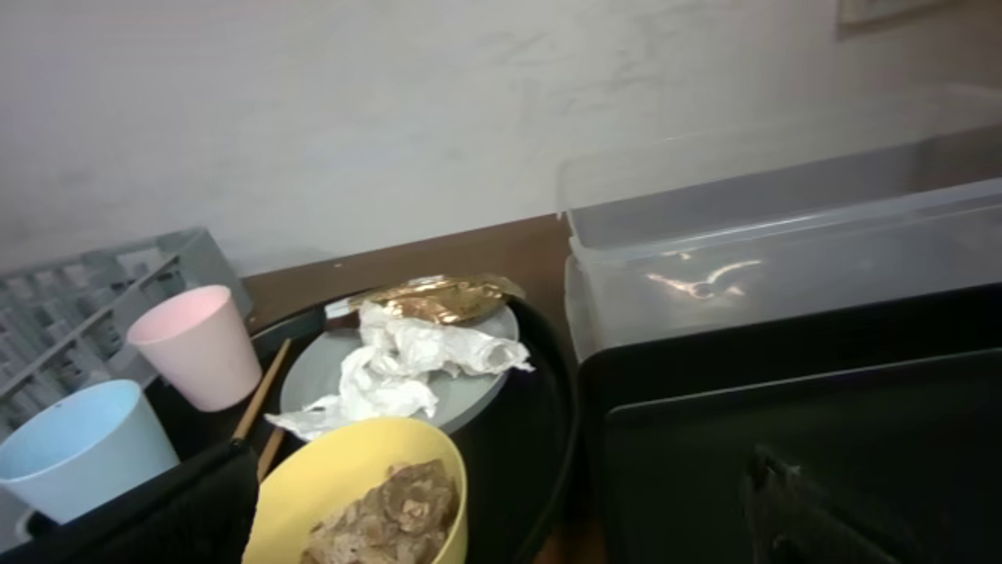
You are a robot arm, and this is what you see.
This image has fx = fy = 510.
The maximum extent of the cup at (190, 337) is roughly 10.3 cm.
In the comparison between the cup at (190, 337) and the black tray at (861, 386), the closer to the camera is the black tray.
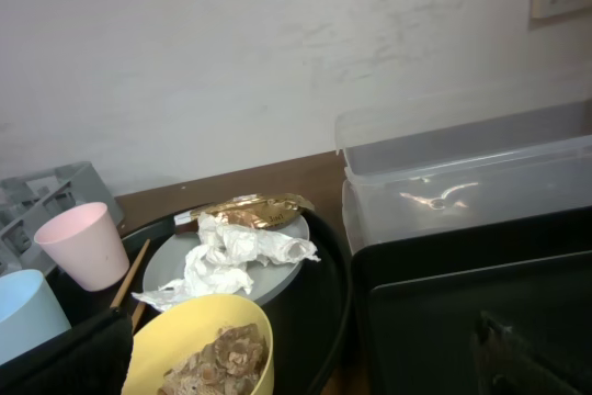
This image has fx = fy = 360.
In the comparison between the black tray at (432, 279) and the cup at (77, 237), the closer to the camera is the black tray.
